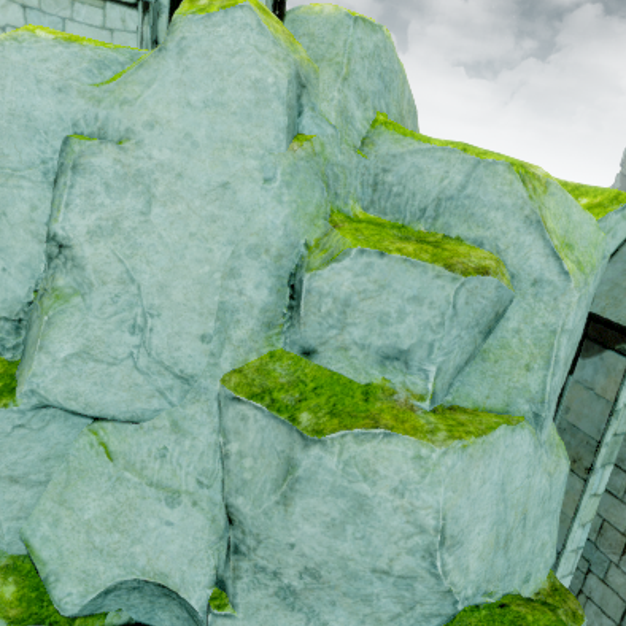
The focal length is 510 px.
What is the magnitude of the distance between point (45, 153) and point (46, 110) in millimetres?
329

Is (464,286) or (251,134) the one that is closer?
(464,286)

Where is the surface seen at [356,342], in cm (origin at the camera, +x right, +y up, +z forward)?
(37, -23, 406)

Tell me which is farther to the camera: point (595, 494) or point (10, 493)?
point (595, 494)

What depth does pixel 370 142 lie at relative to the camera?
471 centimetres

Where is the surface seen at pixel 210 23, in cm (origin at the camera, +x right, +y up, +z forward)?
(-76, 225, 399)

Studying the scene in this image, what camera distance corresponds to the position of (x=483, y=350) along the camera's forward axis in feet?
14.4

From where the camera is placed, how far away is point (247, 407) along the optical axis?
3.90 metres

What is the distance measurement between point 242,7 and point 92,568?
4833 mm

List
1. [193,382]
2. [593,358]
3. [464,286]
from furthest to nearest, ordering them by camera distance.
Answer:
[593,358] → [193,382] → [464,286]

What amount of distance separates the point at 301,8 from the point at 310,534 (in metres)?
4.65

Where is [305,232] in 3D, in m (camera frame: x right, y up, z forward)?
(-0.04, 0.69, 4.35)

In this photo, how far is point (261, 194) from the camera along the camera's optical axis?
13.8 ft

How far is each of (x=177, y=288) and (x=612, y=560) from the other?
5.60 metres

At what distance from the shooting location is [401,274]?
387 centimetres

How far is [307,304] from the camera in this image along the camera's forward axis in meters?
4.14

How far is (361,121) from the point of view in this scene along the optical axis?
4801mm

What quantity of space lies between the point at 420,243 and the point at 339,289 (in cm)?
81

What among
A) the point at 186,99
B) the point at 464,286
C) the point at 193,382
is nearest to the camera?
the point at 464,286

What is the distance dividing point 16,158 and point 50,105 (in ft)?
1.63

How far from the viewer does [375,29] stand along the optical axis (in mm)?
4856

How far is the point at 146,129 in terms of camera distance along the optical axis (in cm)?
407
